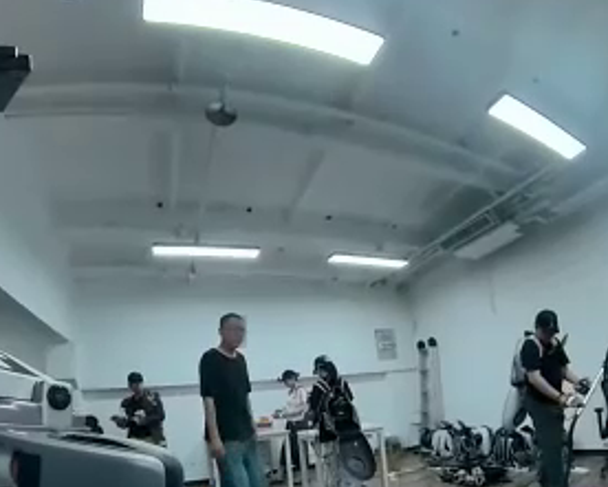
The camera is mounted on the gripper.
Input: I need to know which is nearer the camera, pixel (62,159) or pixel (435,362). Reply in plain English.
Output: Pixel (62,159), I think.
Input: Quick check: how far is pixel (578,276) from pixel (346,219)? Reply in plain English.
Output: About 2.95 metres, straight-line.
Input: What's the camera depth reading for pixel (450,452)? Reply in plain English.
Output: 3.87 metres or so.
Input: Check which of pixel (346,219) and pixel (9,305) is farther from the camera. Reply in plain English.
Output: Probably pixel (346,219).
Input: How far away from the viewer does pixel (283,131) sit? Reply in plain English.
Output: Depth: 2.90 metres.
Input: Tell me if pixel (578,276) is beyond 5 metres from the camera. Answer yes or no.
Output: No
